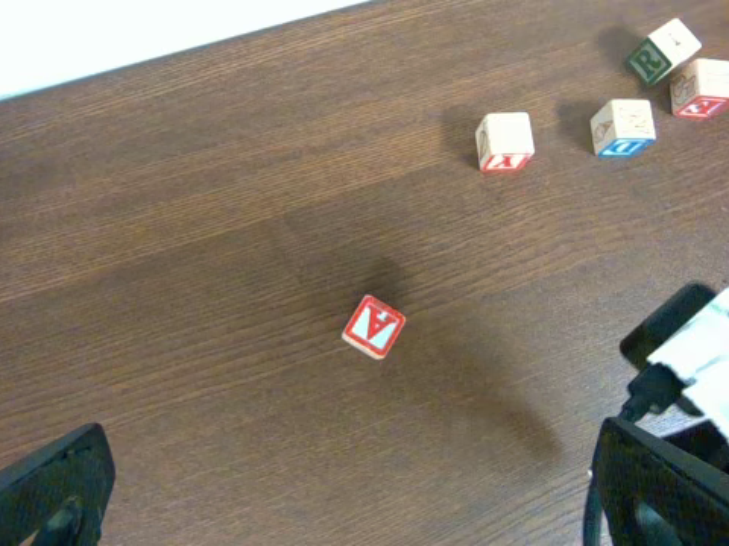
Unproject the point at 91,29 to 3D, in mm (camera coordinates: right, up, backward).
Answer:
(-187, 167, -332)

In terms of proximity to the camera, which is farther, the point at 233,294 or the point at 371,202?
the point at 371,202

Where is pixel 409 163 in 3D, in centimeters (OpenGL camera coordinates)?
(3.3, 8.2, -36.9)

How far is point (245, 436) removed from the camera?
0.317 metres

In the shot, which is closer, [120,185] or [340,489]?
[340,489]

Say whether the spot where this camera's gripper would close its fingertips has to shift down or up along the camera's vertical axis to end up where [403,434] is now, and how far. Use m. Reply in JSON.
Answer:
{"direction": "down", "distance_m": 0.073}

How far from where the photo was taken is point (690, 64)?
37.5 centimetres

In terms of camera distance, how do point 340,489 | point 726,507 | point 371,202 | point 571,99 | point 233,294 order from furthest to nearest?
1. point 571,99
2. point 371,202
3. point 233,294
4. point 340,489
5. point 726,507

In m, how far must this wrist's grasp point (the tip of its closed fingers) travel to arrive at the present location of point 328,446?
0.239

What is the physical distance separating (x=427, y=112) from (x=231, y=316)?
21.1 cm

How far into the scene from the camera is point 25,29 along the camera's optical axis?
12.33 inches

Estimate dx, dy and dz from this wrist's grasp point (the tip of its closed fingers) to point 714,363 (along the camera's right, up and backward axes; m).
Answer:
(0.133, 0.000, -0.089)

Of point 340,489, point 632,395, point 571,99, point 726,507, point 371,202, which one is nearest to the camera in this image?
point 726,507

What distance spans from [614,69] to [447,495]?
35.5 cm

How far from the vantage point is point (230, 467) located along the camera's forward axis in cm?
31.2

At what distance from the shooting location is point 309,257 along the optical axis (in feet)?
1.138

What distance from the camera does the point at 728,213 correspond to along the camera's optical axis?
0.380 m

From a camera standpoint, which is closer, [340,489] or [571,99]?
[340,489]

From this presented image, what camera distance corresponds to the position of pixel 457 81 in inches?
15.26

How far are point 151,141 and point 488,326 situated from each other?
277mm

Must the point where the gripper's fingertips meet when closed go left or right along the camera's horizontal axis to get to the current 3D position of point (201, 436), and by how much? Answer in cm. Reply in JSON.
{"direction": "left", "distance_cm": 10.3}

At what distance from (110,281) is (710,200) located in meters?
0.447

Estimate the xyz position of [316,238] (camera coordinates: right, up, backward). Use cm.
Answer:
(-3.4, 2.4, -35.0)

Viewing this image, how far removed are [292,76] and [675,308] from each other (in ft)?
0.993

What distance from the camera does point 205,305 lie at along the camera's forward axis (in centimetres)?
33.4

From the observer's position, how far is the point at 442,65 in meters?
0.390

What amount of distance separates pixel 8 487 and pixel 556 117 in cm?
40.7
